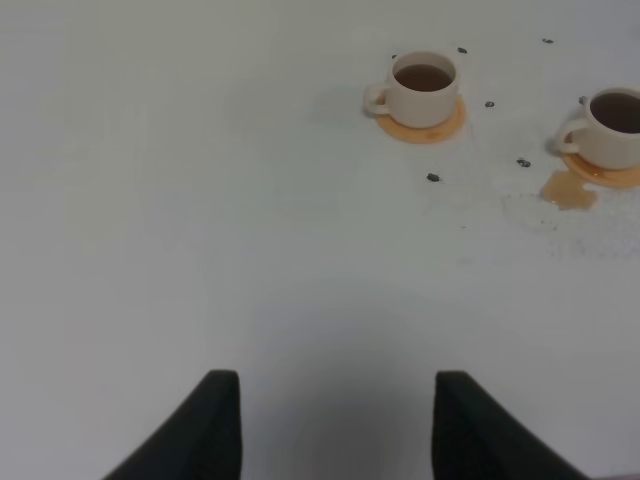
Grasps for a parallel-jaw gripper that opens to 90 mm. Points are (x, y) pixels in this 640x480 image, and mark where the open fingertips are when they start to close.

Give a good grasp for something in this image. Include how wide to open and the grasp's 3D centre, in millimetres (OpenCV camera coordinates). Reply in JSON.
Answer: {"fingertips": [[354, 91], [464, 101]], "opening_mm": 89, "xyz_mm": [68, -120, 495]}

